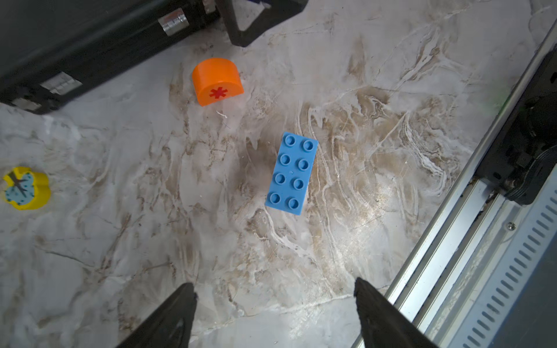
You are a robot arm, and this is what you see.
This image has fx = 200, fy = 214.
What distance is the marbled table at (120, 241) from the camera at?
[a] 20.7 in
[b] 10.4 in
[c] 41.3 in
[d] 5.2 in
[b]
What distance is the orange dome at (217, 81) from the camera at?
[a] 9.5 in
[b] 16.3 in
[a]
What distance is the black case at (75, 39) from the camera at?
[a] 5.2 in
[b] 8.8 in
[b]
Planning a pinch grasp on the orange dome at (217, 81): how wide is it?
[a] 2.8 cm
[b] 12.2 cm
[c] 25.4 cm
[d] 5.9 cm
[d]
